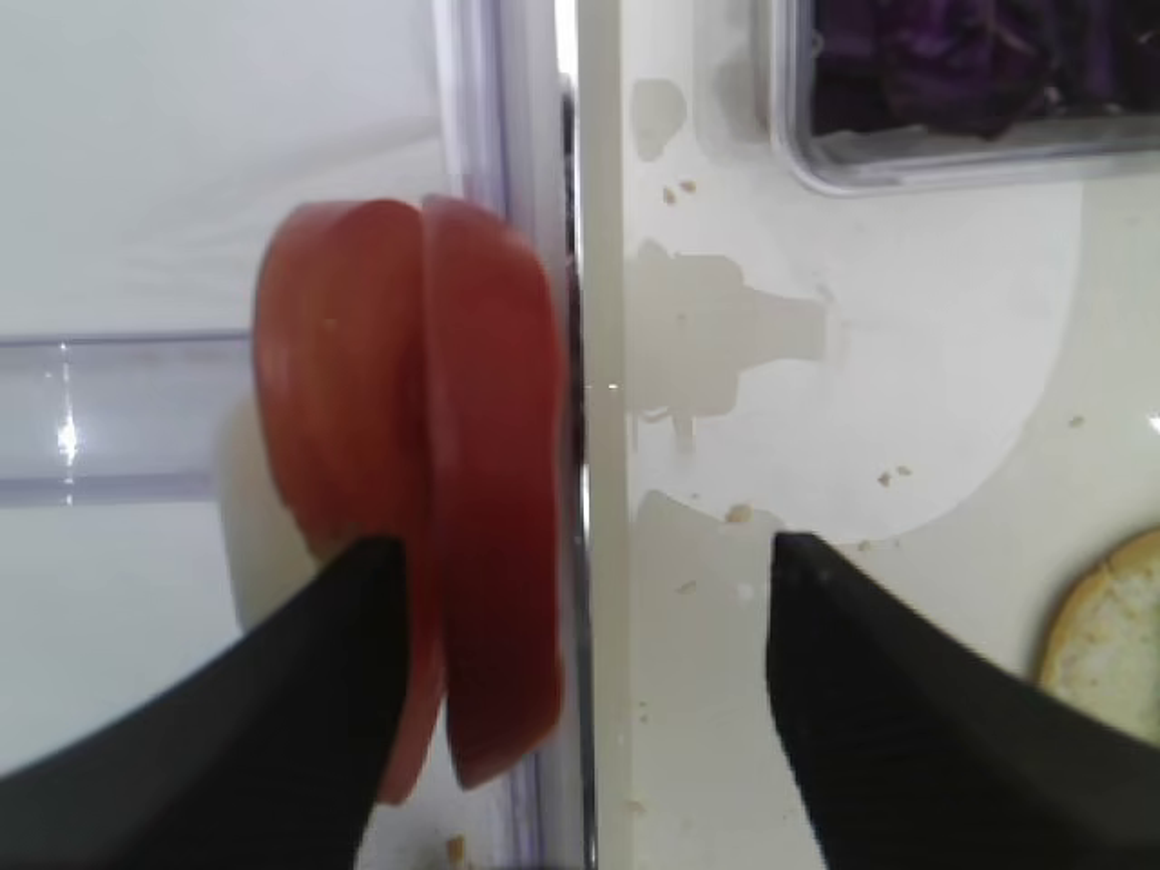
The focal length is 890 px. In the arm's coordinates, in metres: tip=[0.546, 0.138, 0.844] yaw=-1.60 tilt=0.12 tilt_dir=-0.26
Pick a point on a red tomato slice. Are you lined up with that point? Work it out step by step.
Red tomato slice: at (493, 339)
Spot straight below the gripper: (576, 456)
Error right in the image ≈ -0.012 m
Error up in the image ≈ 0.037 m
Image right, in the arm's axes = (cos(yaw), sin(yaw)) = (cos(-1.60), sin(-1.60)) = (-0.029, -1.000)
Image up, in the arm's axes = (-sin(yaw), cos(yaw)) = (1.000, -0.029)
Move = error right × image right + error up × image up = -0.012 × (-0.029, -1.000) + 0.037 × (1.000, -0.029) = (0.037, 0.011) m
Goal = tip + move = (0.546, 0.138) + (0.037, 0.011) = (0.583, 0.149) m
Distance to move = √(0.037² + 0.011²) = 0.039 m
Lined up (within 0.02 m)? 0.039 ≥ 0.02, so no
